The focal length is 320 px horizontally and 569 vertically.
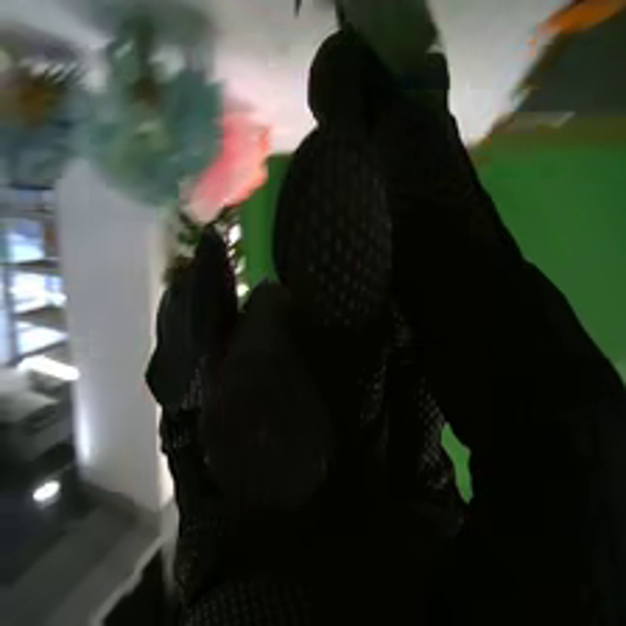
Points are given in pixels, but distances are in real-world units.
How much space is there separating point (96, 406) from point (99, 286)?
0.702m

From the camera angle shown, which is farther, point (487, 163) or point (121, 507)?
point (121, 507)

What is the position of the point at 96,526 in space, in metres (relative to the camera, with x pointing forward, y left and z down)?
(3.025, 2.126, 1.175)

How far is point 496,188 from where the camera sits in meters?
1.081

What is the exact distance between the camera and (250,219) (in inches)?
55.76

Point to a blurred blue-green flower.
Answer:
(152, 124)

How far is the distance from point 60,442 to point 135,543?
171.0 cm

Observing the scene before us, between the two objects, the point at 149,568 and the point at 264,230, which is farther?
the point at 149,568

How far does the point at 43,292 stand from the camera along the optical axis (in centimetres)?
396.1

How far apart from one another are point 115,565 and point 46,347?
245.1 cm

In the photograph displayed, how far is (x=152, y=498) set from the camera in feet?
9.869

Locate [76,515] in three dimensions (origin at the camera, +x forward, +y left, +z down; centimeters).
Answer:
(312.9, 239.5, 115.2)

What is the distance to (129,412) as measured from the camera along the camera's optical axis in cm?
296.8

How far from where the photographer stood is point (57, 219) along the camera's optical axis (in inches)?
116.06

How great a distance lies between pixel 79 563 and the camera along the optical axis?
2.777 meters

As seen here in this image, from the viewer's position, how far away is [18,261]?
394.7cm

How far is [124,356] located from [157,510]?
881 mm

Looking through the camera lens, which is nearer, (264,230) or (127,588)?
(264,230)
